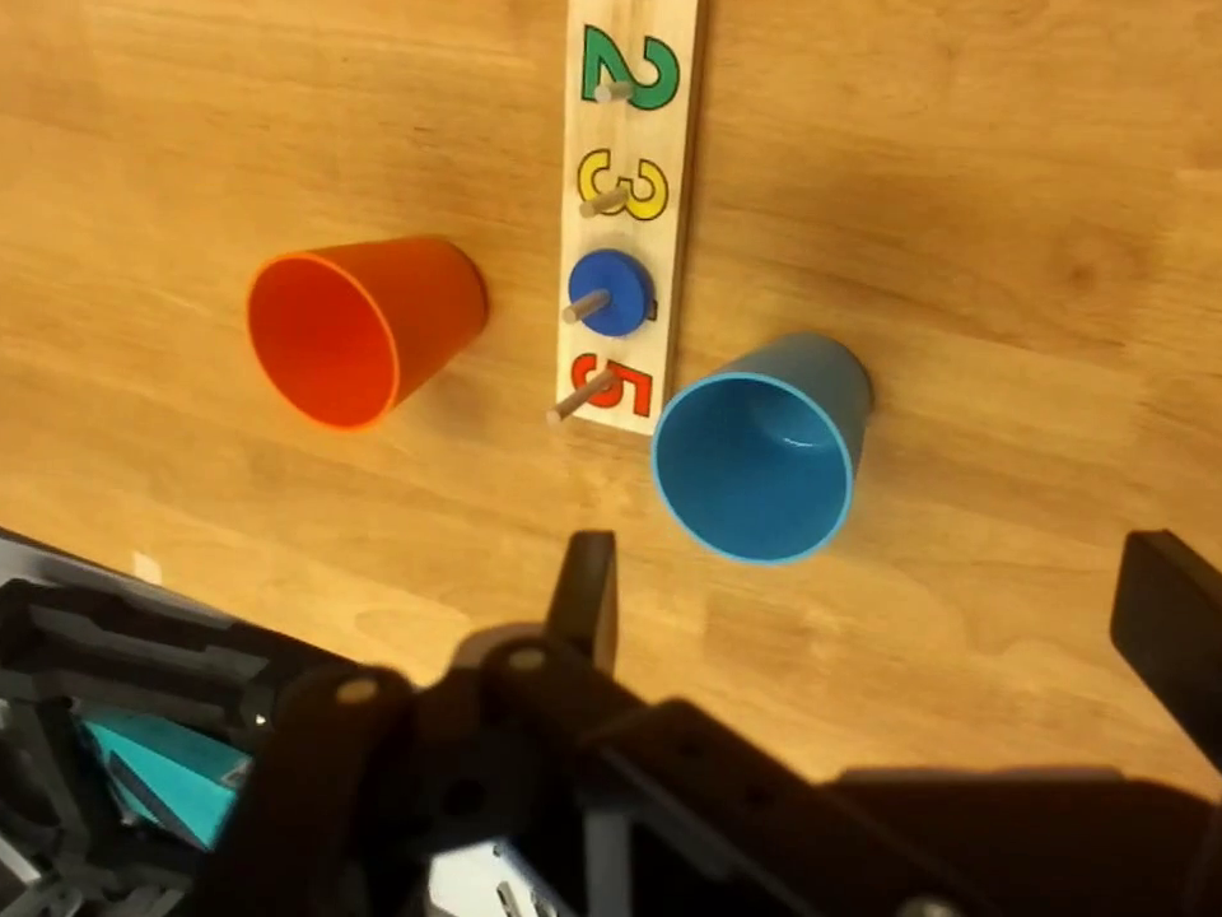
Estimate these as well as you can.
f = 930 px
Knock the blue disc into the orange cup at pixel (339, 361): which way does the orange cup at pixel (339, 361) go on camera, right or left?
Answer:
Left
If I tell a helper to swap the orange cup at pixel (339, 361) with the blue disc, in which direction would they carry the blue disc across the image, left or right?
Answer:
Left
